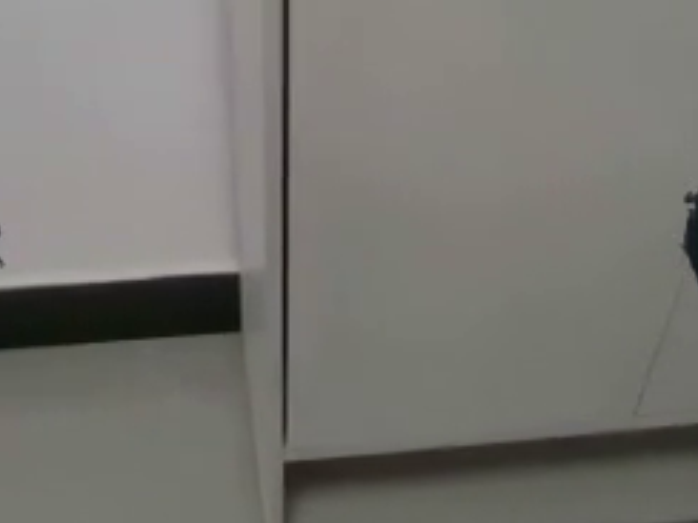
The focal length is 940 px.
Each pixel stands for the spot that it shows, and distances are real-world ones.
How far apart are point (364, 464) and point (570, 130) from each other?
336mm

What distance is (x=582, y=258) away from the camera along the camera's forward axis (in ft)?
1.658

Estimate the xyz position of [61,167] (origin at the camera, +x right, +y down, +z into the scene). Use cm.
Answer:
(-21.3, -7.0, 67.5)

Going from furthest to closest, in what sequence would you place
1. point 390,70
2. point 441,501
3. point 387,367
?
point 441,501 → point 387,367 → point 390,70

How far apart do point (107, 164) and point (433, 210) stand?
1.030ft

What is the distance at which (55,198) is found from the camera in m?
0.689

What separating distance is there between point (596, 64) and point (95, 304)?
0.465 meters

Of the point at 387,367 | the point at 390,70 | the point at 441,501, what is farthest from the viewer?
the point at 441,501

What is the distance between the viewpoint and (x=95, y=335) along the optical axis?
0.763 m

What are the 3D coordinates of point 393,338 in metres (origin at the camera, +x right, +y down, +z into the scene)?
(0.023, 0.042, 0.516)

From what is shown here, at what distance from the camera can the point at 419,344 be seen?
1.712 feet

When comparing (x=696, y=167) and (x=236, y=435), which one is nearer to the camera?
(x=696, y=167)

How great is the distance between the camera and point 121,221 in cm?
71.4

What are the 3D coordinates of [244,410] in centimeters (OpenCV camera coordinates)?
(-8.4, 11.6, 73.4)

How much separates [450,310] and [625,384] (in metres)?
0.146

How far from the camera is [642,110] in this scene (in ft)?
1.473

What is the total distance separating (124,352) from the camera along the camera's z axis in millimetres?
753

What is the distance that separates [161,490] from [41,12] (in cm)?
34.8

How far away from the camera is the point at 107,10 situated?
1.996 ft

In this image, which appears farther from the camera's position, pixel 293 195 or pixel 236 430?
pixel 236 430

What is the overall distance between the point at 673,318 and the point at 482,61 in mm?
227

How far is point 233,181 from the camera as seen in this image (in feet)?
2.318

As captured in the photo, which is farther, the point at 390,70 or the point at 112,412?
the point at 112,412
